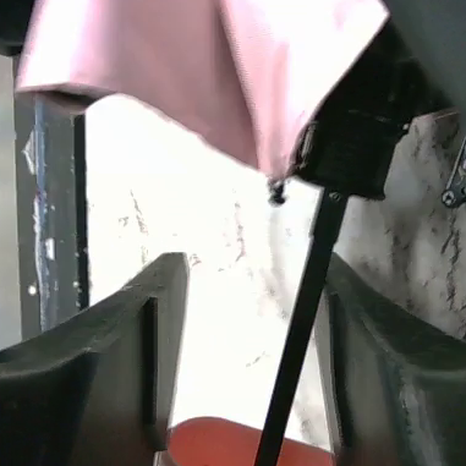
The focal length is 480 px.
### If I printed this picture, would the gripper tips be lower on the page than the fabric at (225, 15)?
yes

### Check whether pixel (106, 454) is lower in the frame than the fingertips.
yes

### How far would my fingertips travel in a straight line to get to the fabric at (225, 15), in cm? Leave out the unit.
8.2

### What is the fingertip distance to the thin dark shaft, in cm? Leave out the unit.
4.9

